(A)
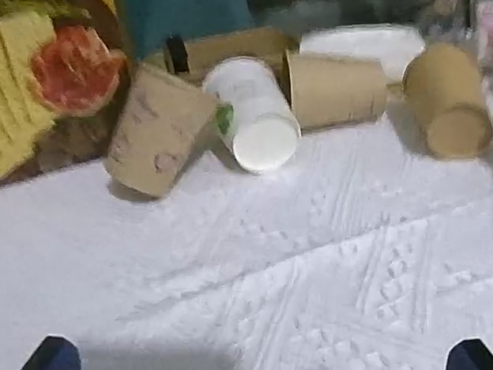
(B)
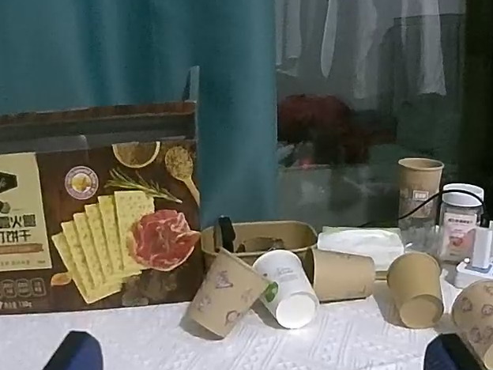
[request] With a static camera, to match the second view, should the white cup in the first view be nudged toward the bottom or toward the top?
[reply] Toward the bottom.
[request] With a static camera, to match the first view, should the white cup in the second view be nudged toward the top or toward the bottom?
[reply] Toward the top.
